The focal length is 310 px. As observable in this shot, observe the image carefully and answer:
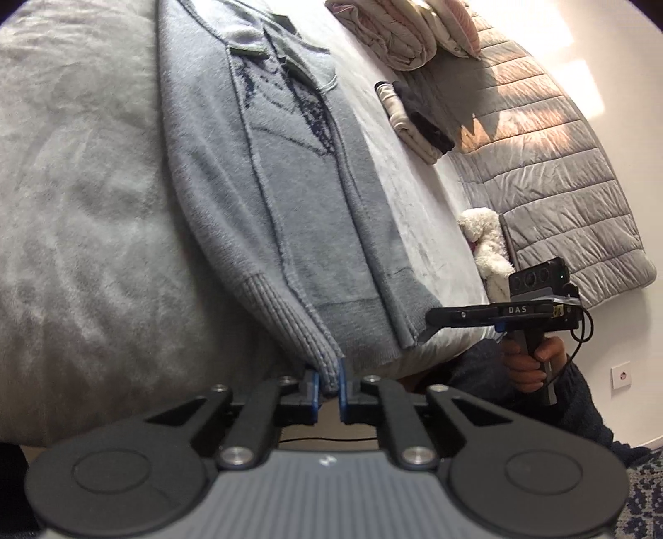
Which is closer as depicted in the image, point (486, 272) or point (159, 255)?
point (159, 255)

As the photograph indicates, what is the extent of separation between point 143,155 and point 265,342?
0.445 feet

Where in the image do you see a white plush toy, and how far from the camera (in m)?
(487, 245), 0.759 m

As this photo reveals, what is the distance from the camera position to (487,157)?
94.3cm

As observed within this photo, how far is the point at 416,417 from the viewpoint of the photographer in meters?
0.078

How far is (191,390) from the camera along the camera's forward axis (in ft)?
0.456

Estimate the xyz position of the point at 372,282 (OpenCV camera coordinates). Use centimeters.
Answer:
(4.4, -1.1, 29.2)

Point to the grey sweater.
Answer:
[290,199]

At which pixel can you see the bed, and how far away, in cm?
[83,232], 11.3 cm

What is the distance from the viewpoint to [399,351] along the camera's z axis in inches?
11.70

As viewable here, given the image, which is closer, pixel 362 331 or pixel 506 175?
pixel 362 331

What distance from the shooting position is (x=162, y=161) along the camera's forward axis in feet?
0.525

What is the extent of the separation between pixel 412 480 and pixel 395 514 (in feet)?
0.033

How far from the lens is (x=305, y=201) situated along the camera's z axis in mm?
250

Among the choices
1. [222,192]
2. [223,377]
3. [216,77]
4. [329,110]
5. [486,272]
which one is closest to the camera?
[223,377]

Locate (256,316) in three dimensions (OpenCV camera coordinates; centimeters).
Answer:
(-3.6, 1.2, 16.3)

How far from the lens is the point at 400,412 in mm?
81

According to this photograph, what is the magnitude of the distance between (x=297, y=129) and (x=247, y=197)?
0.132 metres

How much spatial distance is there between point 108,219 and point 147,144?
6.2 cm

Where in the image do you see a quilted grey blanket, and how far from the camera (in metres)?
[551, 187], 0.826 metres

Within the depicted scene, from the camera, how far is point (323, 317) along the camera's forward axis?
0.712ft
